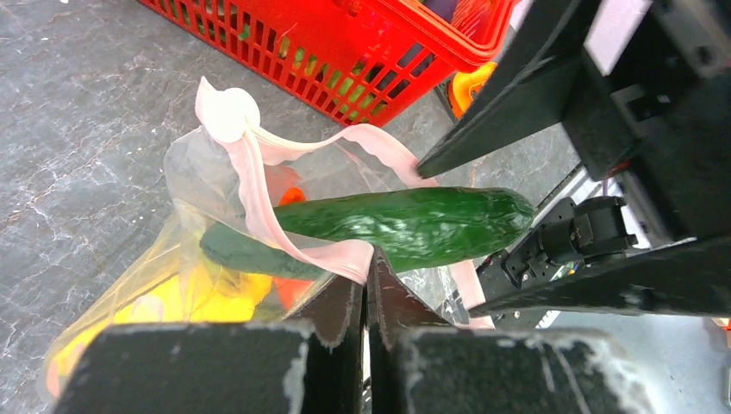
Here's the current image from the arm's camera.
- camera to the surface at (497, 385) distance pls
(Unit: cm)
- 3.0 cm
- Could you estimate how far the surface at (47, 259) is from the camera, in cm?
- 34.7 cm
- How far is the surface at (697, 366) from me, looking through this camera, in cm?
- 63.8 cm
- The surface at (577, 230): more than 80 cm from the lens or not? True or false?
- false
